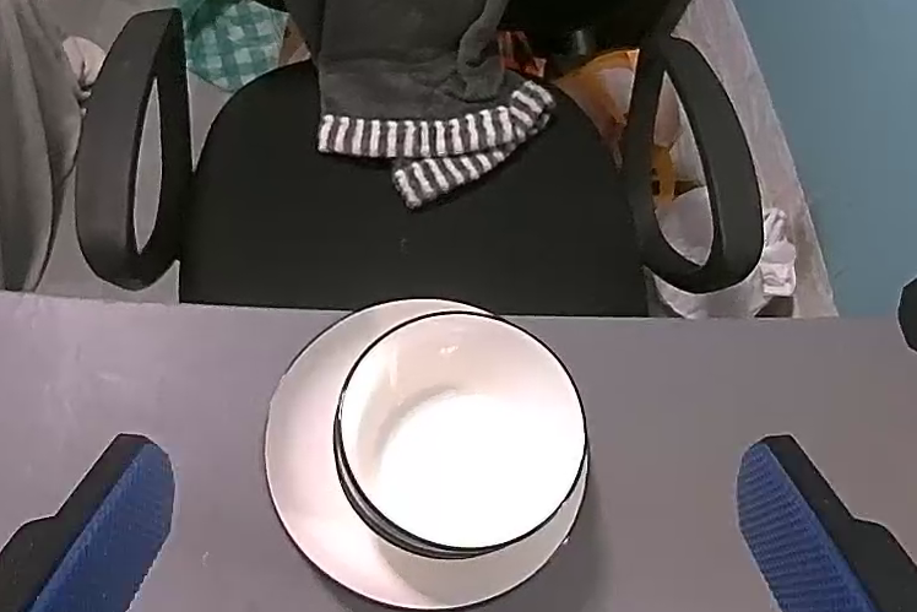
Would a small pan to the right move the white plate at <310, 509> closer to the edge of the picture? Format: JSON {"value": "yes"}
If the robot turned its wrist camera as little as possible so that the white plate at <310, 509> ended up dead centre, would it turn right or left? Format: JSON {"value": "left"}
